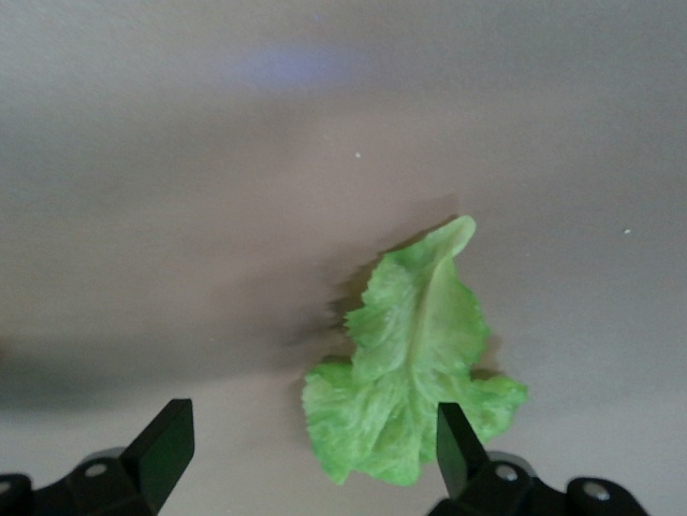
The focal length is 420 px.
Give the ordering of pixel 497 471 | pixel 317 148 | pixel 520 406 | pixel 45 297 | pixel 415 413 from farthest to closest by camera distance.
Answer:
pixel 520 406
pixel 415 413
pixel 45 297
pixel 317 148
pixel 497 471

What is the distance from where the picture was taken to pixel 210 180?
159 millimetres

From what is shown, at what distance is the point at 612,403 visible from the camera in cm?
25.5

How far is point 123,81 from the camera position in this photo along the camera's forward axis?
139 mm

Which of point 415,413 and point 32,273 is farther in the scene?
point 415,413

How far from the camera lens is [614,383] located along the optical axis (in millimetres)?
245

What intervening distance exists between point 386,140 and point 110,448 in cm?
22.5

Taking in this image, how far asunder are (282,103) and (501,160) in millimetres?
88

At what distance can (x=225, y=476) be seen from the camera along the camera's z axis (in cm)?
25.5

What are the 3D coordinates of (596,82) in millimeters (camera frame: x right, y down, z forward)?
(93, -66, 154)

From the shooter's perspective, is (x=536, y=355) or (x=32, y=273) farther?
(x=536, y=355)

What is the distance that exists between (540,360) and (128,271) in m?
0.213

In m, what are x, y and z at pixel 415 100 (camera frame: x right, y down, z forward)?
(0.025, -0.058, 0.151)

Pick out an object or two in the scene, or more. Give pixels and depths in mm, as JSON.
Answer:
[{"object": "lettuce", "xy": [413, 366], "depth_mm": 197}]

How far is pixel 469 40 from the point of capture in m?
0.142

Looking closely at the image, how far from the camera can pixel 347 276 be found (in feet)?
0.616

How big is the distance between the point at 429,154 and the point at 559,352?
140 mm

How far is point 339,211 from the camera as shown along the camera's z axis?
171 millimetres
